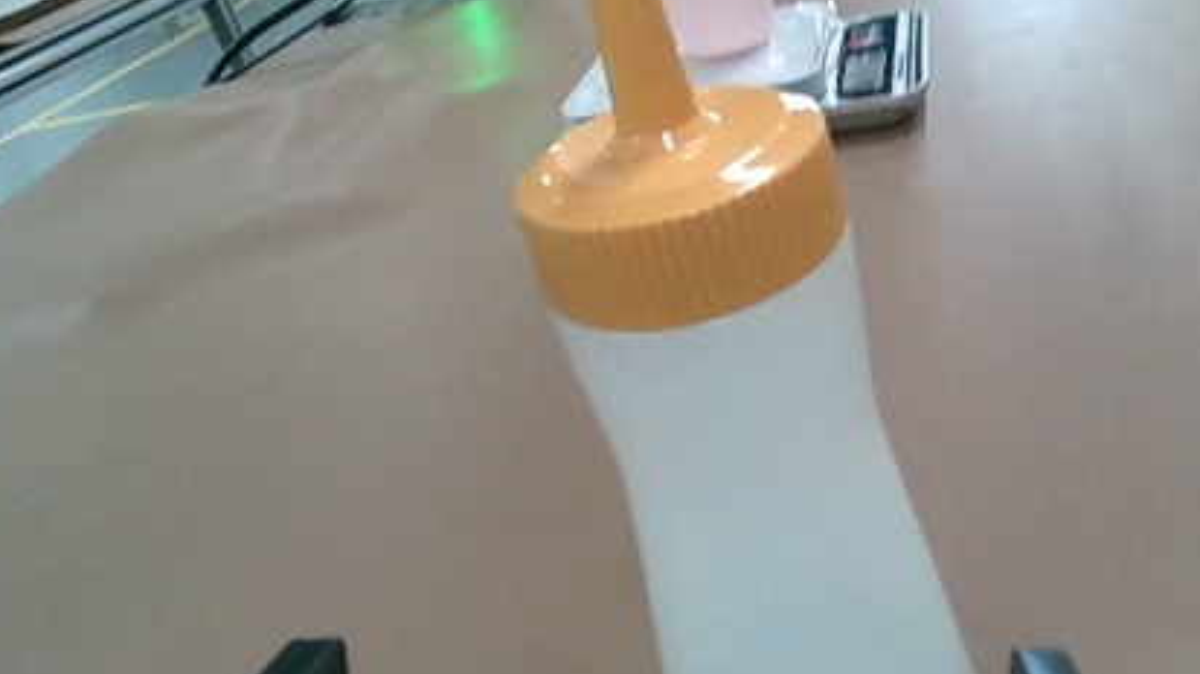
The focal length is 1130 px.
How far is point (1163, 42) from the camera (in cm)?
60.9
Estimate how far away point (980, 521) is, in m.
0.316
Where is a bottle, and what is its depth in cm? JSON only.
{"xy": [687, 239], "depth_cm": 16.1}
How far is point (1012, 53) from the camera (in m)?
0.646
